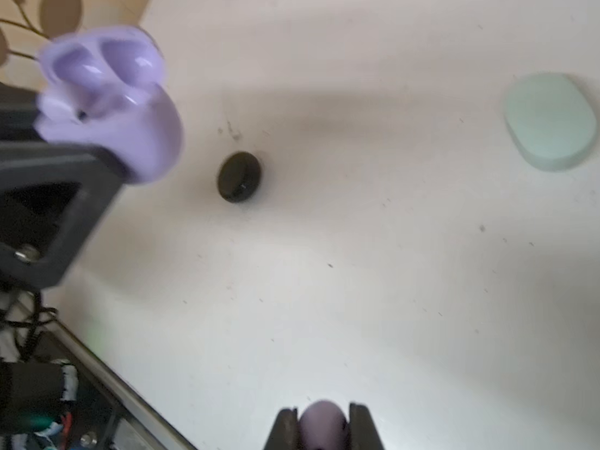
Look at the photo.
Which is the closer of the two, the black rounded case at x=239, y=176 or the closed mint case at x=551, y=121? Use a full sentence.
=> In the depth comparison of the black rounded case at x=239, y=176 and the closed mint case at x=551, y=121, the closer one is the closed mint case.
I need the length of the closed mint case at x=551, y=121. Report lengths in millimeters. Use a full sentence.
=> Judging from the image, the closed mint case at x=551, y=121 is about 62 mm long.
How far apart are the black rounded case at x=239, y=176 and the closed mint case at x=551, y=121 in real space, point to point (millimeters)? Use a full sentence.
=> The vector from the black rounded case at x=239, y=176 to the closed mint case at x=551, y=121 has a length of 253 mm.
